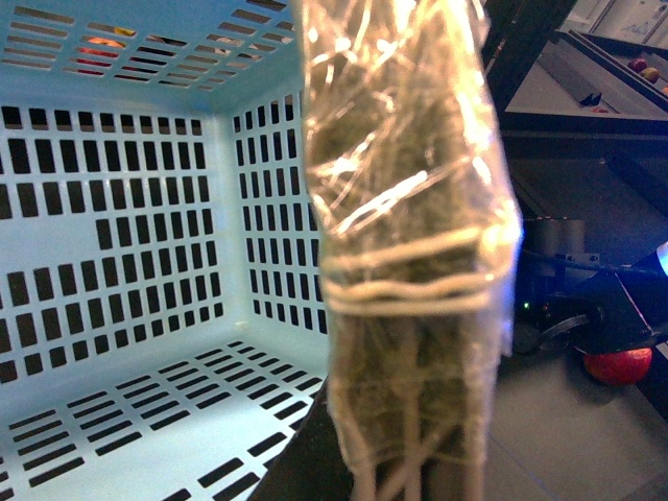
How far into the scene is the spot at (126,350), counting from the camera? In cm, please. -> About 30.5 cm.
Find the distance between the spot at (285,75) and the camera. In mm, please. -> About 264 mm.
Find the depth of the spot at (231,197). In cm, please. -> About 33.4 cm.
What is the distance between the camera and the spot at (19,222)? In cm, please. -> About 25.4 cm.
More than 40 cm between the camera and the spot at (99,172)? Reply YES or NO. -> NO.
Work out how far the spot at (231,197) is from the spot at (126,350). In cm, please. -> About 13.9 cm.
